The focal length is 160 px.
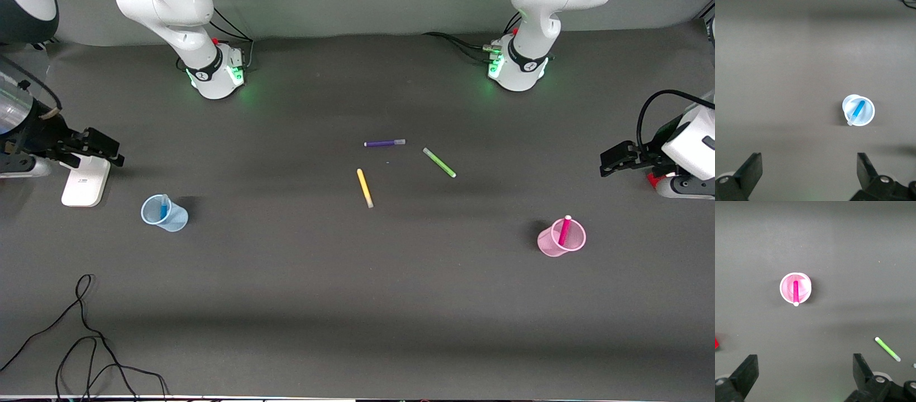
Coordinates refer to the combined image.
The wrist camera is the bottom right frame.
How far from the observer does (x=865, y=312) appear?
58.0 cm

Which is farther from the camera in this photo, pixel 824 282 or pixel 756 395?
pixel 756 395

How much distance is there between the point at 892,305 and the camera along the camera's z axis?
0.574 m

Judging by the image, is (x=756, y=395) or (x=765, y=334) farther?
(x=756, y=395)

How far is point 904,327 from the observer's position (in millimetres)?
591

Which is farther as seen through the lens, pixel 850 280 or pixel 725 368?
pixel 725 368

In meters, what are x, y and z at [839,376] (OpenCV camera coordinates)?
(0.095, 0.296, 0.633)

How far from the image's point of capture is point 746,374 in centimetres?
12.6

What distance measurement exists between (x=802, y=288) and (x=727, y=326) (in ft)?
1.026

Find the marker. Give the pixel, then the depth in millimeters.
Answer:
[795, 292], 466 millimeters

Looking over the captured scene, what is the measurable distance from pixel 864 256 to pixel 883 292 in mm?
142

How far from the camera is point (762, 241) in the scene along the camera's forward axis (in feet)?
1.750

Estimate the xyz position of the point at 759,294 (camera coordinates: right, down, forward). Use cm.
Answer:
(-19.6, -2.3, 56.9)

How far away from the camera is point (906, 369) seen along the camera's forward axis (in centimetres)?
62.5

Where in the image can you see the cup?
(805, 283)

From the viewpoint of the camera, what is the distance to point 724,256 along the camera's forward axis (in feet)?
1.783

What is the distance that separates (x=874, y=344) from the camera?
0.604m

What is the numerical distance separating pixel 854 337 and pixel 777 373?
331 mm

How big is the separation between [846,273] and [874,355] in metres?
0.332
